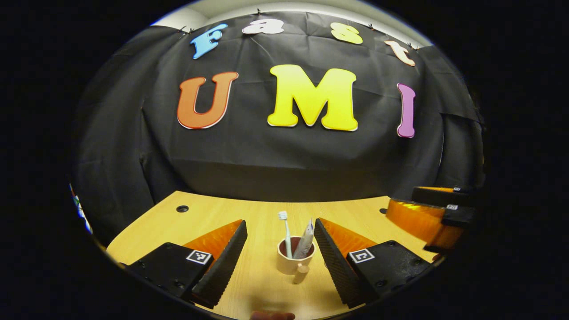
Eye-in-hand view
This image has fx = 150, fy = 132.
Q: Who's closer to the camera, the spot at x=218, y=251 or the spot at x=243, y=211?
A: the spot at x=218, y=251
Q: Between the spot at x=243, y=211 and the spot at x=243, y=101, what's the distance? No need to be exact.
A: 44 centimetres
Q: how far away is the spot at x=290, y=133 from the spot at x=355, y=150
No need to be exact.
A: 25 centimetres
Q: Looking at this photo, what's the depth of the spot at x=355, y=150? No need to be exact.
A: 48 centimetres
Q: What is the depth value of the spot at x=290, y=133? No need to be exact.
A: 47 centimetres
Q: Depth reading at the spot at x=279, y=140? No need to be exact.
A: 48 centimetres
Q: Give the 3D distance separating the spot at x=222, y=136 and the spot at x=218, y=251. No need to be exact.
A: 47 centimetres
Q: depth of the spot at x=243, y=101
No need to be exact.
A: 46 centimetres
